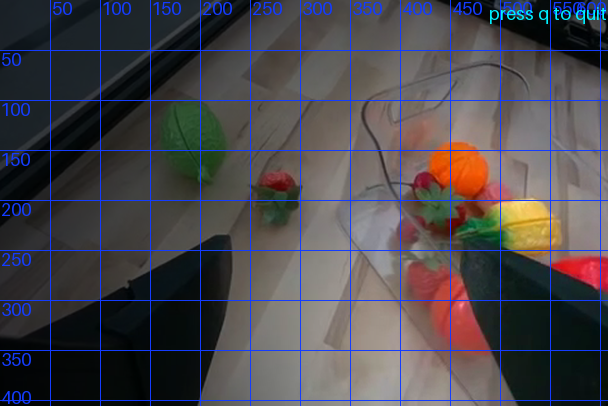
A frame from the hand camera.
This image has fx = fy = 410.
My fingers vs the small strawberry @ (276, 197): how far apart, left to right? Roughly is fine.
left 37 millimetres
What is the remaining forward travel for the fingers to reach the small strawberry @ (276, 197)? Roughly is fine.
187 millimetres
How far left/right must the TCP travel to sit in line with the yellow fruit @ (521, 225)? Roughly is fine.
right 150 millimetres
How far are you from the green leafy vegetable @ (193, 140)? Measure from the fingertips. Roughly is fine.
221 millimetres
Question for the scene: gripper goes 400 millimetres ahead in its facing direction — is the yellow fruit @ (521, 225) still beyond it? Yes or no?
no
